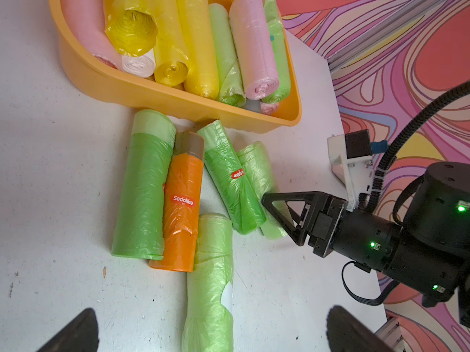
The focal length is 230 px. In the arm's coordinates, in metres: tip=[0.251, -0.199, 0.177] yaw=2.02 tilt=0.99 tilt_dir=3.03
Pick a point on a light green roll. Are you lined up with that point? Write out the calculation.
Light green roll: at (211, 292)
Going straight down, the gripper lands at: (100, 295)
Offset right in the image ≈ 0.094 m
Offset up in the image ≈ 0.000 m
Image right, in the arm's axes = (cos(yaw), sin(yaw)) = (cos(2.02), sin(2.02)) = (-0.434, 0.901)
Image up, in the arm's axes = (-sin(yaw), cos(yaw)) = (-0.901, -0.434)
Move = offset right × image right + offset up × image up = 0.094 × (-0.434, 0.901) + 0.000 × (-0.901, -0.434) = (-0.041, 0.085) m
Goal = tip + move = (0.251, -0.199) + (-0.041, 0.085) = (0.210, -0.114) m
Length of the move = √((-0.041)² + 0.085²) = 0.094 m
Lined up (within 0.02 m)? 0.094 ≥ 0.02, so no
